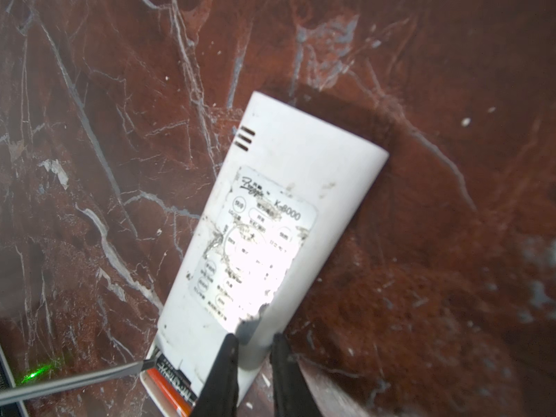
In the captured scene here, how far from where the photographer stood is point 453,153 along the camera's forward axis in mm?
83

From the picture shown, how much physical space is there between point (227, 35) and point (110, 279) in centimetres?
16.3

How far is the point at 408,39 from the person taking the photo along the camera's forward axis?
87mm

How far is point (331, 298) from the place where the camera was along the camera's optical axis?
98mm

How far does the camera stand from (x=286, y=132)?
0.084m

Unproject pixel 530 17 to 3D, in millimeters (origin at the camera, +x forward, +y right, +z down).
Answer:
(76, 71, -51)

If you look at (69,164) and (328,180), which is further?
(69,164)

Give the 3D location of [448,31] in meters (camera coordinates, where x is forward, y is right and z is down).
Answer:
(0.083, 0.054, -0.053)

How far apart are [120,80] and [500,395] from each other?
0.229 meters

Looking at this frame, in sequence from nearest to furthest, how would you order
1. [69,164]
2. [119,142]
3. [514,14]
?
[514,14], [119,142], [69,164]

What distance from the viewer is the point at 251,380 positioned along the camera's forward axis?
9.8 cm

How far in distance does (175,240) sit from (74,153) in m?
0.124

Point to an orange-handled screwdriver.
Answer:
(72, 381)

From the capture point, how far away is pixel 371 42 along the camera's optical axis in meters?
0.091

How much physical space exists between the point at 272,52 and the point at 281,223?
2.87 inches

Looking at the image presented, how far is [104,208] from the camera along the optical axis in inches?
6.11

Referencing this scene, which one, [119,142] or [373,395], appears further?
[119,142]

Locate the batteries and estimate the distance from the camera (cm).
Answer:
[172,382], 11.2 cm

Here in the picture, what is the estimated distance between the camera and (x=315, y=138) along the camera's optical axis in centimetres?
8.1
